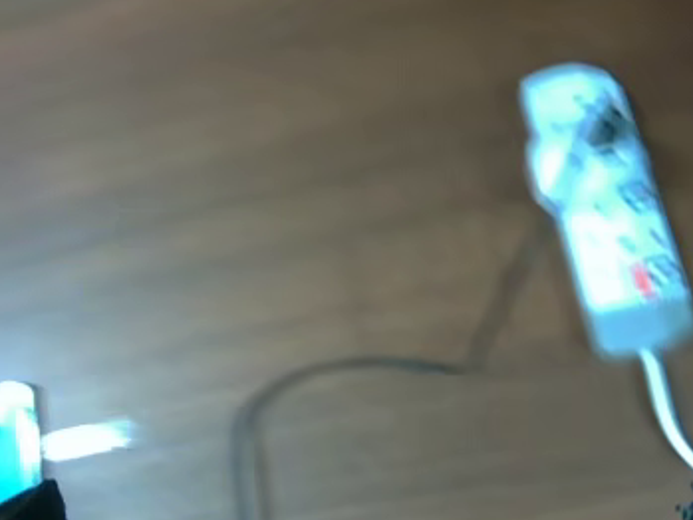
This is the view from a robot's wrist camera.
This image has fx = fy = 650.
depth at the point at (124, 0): 58.1 cm.
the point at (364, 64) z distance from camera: 52.4 cm.
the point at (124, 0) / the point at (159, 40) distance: 5.6 cm.
